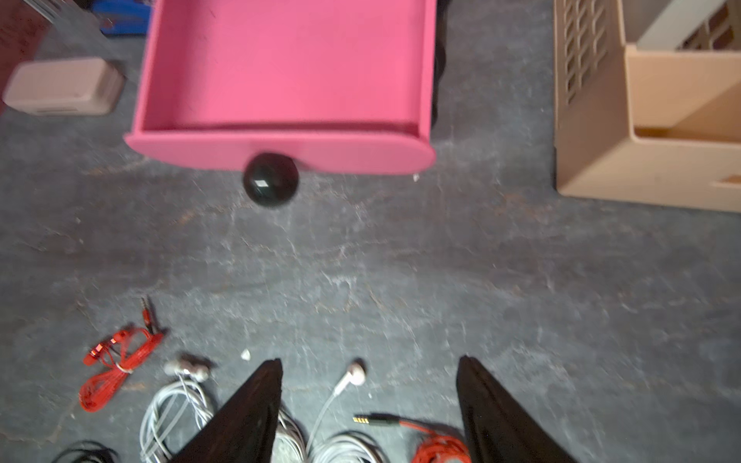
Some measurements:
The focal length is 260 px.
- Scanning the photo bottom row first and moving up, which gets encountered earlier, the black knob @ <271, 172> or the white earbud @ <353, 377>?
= the white earbud
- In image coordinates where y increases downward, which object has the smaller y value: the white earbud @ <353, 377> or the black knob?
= the black knob
